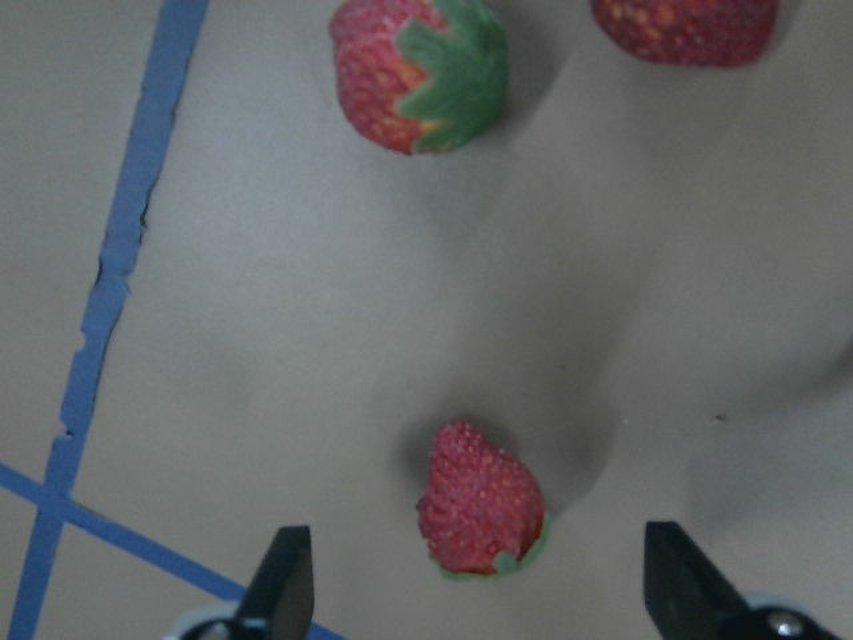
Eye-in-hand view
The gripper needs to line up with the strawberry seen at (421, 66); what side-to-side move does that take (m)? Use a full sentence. The horizontal offset in the image from the tool tip to the strawberry seen at (421, 66) is 0.013 m to the left.
